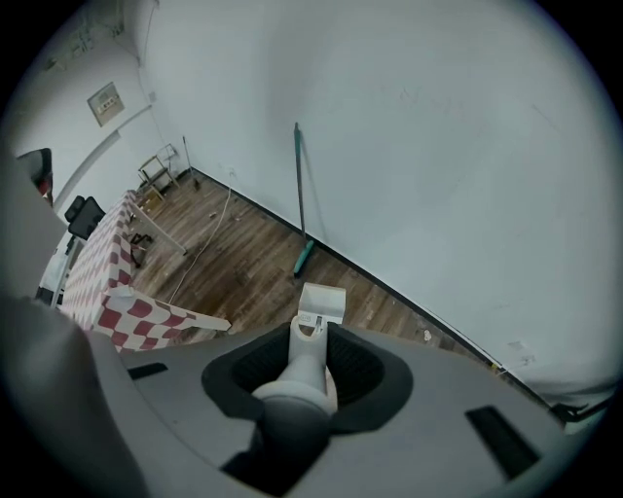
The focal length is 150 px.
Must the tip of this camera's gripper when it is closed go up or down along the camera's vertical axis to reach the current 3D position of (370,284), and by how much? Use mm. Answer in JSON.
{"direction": "down", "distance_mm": 148}

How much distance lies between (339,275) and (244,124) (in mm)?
1038

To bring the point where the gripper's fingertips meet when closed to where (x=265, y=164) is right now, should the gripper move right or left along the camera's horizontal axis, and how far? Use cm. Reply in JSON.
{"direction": "left", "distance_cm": 25.4}

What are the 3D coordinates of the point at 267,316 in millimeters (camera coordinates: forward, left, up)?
(849, 270, -393)

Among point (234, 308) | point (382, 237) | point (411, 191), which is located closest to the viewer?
point (411, 191)

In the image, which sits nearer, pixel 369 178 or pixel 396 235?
pixel 369 178

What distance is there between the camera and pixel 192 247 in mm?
1179

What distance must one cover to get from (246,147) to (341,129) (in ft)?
2.101

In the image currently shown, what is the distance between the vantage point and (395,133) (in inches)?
11.30

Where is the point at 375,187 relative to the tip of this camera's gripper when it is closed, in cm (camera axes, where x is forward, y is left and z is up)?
(34.3, -22.4, 27.6)

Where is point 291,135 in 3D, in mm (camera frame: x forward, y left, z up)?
(495, 78, 471)

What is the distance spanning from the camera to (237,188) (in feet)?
4.292

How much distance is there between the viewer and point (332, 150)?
0.447m

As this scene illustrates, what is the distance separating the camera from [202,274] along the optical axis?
102.6cm

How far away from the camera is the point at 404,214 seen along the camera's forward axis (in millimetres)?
444

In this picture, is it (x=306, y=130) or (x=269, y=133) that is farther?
(x=269, y=133)

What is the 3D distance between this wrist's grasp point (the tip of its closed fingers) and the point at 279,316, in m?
0.830

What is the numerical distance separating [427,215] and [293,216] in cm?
78.9

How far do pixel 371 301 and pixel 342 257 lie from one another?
0.328 metres

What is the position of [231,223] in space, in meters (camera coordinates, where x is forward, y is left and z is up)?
(1.273, 0.750, 0.281)

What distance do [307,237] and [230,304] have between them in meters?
0.714

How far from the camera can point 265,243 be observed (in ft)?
3.679

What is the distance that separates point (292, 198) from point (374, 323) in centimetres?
87.7

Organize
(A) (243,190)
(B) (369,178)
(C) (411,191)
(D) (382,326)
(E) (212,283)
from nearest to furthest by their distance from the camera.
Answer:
(C) (411,191) < (B) (369,178) < (D) (382,326) < (E) (212,283) < (A) (243,190)

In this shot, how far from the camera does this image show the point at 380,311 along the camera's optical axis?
0.803 metres

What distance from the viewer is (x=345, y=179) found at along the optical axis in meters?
0.508

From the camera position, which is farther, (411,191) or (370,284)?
(370,284)
